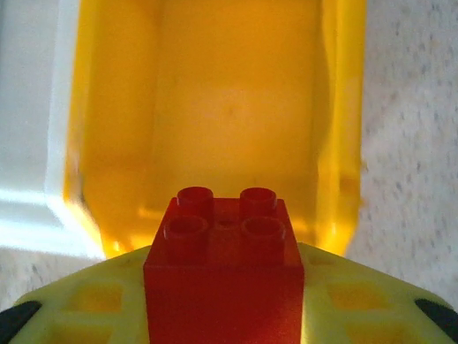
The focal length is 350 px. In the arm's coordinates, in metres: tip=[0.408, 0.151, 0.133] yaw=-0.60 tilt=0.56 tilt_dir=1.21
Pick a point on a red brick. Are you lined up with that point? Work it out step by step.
Red brick: pixel (223, 269)
Going straight down, the gripper lands at: (225, 263)
Offset right in the picture ≈ 0.003 m
Offset up in the picture ≈ 0.006 m
Picture right, in the arm's axes = (cos(yaw), sin(yaw)) = (cos(-0.60), sin(-0.60)) = (0.825, -0.565)
Picture up, in the arm's axes = (-sin(yaw), cos(yaw)) = (0.565, 0.825)
Move = offset right * picture right + offset up * picture up = 0.003 * (0.825, -0.565) + 0.006 * (0.565, 0.825) = (0.006, 0.003) m
New position = tip + move = (0.408, 0.151) + (0.006, 0.003) = (0.414, 0.154) m
Distance to move = sqrt(0.006^2 + 0.003^2) = 0.007 m
Lined up (within 0.02 m)? 0.007 < 0.02, so yes
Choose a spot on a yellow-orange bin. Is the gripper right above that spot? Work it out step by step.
Yellow-orange bin: pixel (236, 105)
Going straight down, the gripper lands at: (225, 263)
Offset right in the picture ≈ -0.009 m, after correcting for the viewing angle (in raw pixels, the point is right of the landing spot)
Offset up in the picture ≈ 0.063 m
Picture right, in the arm's axes = (cos(yaw), sin(yaw)) = (cos(-0.60), sin(-0.60)) = (0.825, -0.565)
Picture up, in the arm's axes = (-sin(yaw), cos(yaw)) = (0.565, 0.825)
Move = offset right * picture right + offset up * picture up = -0.009 * (0.825, -0.565) + 0.063 * (0.565, 0.825) = (0.028, 0.057) m
New position = tip + move = (0.408, 0.151) + (0.028, 0.057) = (0.436, 0.208) m
Distance to move = sqrt(0.028^2 + 0.057^2) = 0.064 m
Lined up (within 0.02 m)? 0.064 >= 0.02, so no
